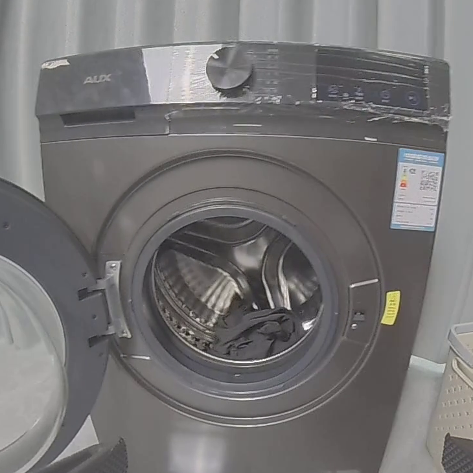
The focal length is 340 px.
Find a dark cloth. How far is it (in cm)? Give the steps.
Pixel: (249, 335)
Opposite edges: (214, 334), (293, 334)
Span in the image = 293 − 214 = 79 px
Actual span ≈ 16.1 cm
Depth = focal length × actual span / span in the image = 340 × 16.1 / 79 = 69.3 cm
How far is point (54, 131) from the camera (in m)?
0.416
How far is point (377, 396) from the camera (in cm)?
55.1
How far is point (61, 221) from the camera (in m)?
0.406
